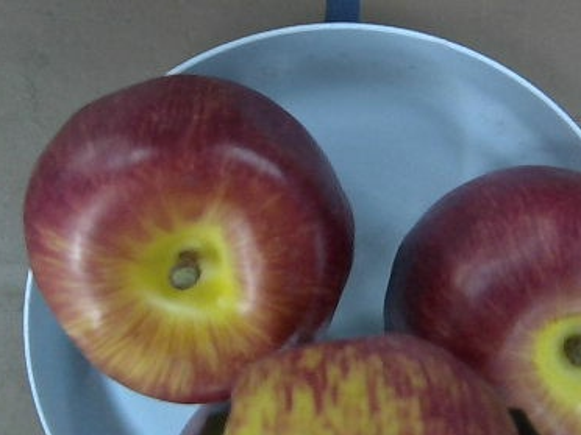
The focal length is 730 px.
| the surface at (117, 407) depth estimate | 23.0 centimeters |
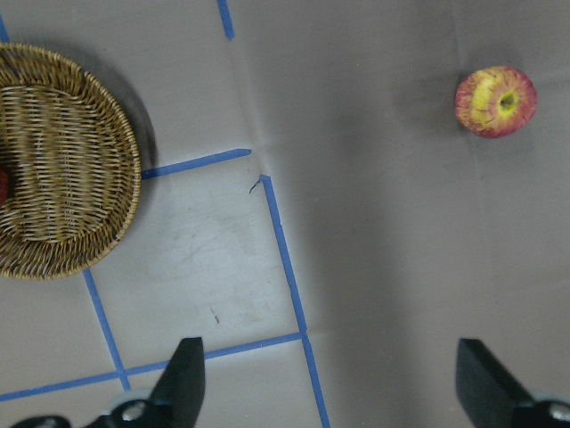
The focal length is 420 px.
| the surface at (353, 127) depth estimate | 46.4 centimeters |
